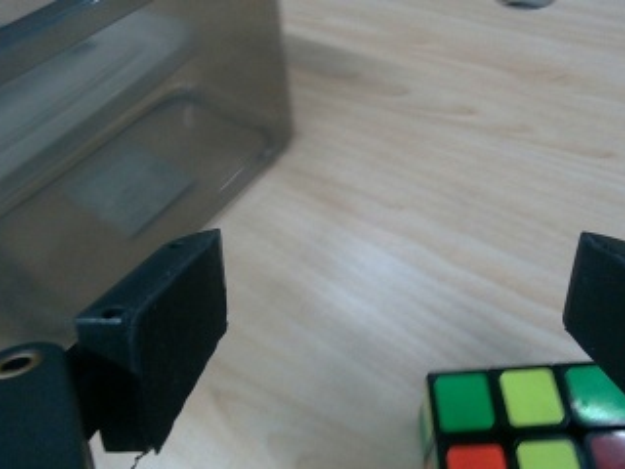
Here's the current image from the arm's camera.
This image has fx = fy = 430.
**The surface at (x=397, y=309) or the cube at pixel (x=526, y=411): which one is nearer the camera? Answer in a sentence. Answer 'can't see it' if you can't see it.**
It's the cube at pixel (x=526, y=411).

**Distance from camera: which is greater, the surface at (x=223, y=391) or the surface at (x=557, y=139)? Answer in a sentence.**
My answer is the surface at (x=557, y=139).

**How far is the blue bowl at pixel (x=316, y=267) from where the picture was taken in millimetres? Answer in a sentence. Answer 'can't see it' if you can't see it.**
can't see it

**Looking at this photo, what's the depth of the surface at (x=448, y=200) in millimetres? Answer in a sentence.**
It's roughly 228 mm from the lens.

